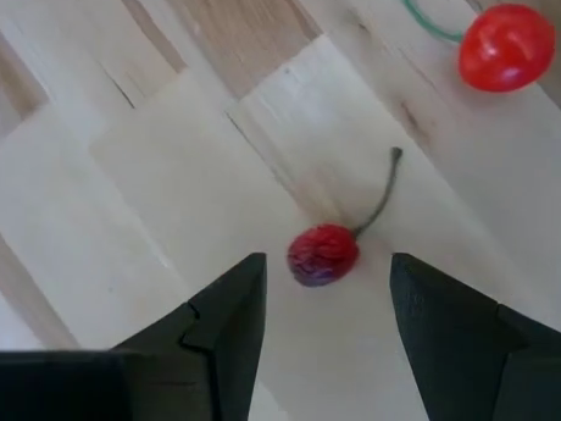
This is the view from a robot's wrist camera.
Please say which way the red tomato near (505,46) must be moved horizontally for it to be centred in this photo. left
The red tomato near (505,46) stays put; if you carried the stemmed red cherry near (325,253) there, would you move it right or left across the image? right
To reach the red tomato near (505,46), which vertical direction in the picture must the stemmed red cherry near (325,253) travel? up
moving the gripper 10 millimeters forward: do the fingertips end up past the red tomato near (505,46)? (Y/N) N
